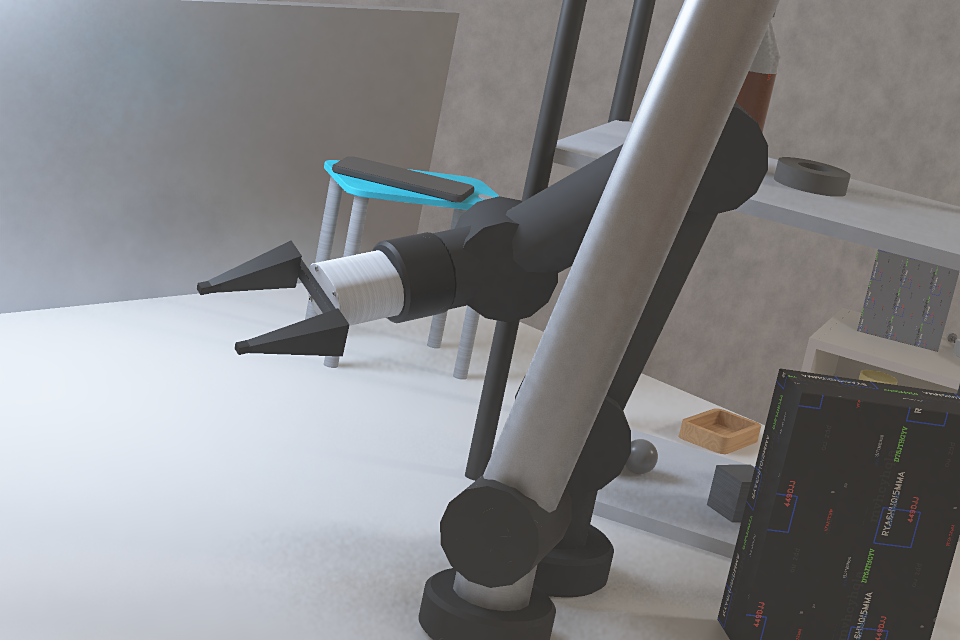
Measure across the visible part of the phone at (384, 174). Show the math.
True span ≈ 15.0 cm
Edges: (337, 163), (469, 194)
Span in the image = sqrt((469 - 337)^2 + (194 - 163)^2) = 136 px
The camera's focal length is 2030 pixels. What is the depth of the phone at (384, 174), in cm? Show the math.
Depth = focal length * true span / span in the image = 2030 * 15.0 / 136 = 223.9 cm
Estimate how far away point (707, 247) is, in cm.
472.1
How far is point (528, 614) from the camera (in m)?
1.588
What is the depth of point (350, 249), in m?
2.168
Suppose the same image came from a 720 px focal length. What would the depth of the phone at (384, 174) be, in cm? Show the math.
Depth = focal length * true span / span in the image = 720 * 15.0 / 136 = 79.4 cm
